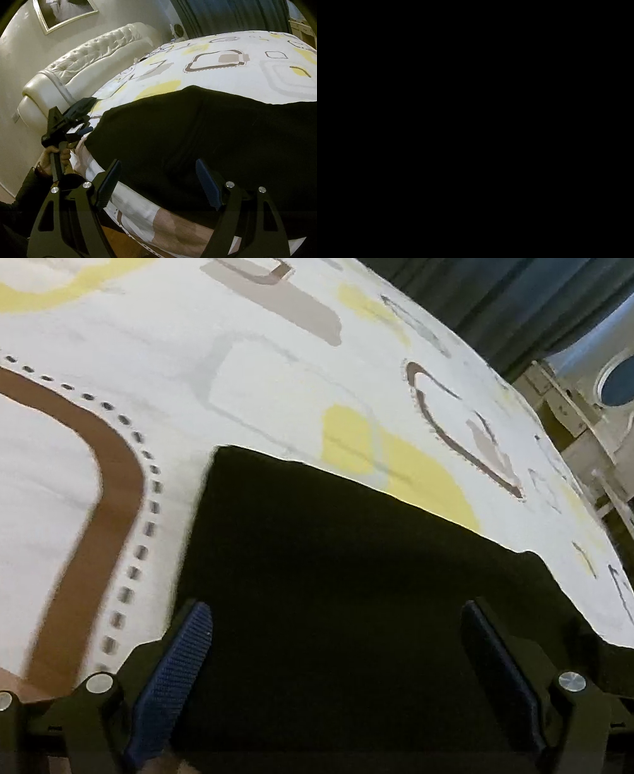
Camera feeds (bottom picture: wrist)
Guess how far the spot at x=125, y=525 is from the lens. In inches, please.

~5.7 in

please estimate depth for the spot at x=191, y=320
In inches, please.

~10.9 in

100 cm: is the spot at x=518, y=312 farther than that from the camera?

yes

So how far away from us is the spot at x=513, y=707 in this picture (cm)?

~7.1 cm

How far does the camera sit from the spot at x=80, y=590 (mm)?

~118 mm

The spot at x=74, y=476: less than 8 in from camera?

yes

